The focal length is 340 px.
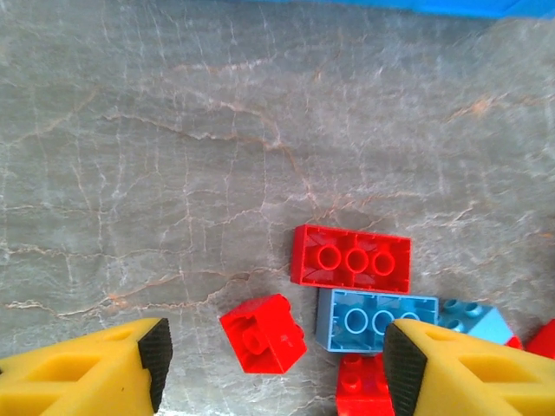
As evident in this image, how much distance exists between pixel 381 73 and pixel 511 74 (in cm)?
11.0

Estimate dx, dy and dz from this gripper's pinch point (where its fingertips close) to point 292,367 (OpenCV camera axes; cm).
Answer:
(1.0, 5.5, 9.8)

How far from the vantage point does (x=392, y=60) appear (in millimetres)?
234

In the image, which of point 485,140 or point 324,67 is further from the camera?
point 485,140

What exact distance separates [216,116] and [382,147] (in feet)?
0.355

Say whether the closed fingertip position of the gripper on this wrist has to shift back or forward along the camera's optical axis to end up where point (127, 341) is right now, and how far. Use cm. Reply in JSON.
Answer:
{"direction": "back", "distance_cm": 2.0}

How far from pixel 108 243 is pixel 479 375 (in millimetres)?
170

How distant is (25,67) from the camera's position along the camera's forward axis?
0.594 feet

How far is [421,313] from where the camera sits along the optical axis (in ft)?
0.626

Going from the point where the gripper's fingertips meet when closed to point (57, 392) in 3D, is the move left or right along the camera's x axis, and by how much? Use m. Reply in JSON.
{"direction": "left", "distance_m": 0.037}

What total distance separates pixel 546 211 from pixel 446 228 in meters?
0.087

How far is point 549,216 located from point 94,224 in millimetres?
302

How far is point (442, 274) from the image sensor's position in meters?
0.220

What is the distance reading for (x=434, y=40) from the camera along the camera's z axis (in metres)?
0.244

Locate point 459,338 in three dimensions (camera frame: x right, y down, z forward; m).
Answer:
(0.042, 0.029, 0.077)

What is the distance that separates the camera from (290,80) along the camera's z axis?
21.4 centimetres

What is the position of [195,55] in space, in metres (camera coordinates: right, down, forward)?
(-0.046, -0.091, 0.203)

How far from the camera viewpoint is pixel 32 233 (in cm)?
17.1

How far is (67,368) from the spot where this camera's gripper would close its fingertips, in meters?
0.050

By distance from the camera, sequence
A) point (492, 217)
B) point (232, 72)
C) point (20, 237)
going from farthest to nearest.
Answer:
point (492, 217) → point (232, 72) → point (20, 237)

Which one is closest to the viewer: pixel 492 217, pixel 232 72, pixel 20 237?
pixel 20 237

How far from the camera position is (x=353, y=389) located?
0.161m

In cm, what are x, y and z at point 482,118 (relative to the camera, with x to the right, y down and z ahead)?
(15.1, -6.5, 24.4)

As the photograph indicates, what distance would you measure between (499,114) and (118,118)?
0.853ft

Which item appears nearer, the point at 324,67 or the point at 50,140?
the point at 50,140

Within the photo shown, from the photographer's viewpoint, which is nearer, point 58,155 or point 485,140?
point 58,155

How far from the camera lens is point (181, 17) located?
20.4cm
